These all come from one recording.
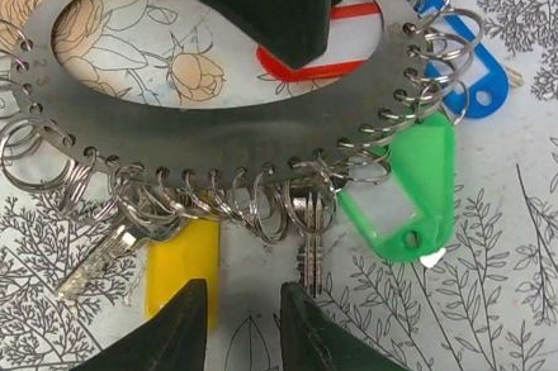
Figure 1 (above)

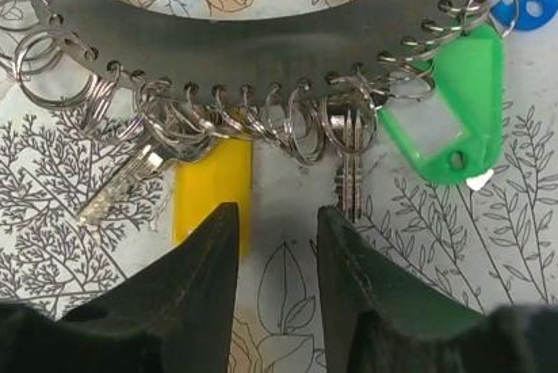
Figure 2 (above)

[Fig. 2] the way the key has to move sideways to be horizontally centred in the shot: right.
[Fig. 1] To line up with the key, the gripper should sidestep left.
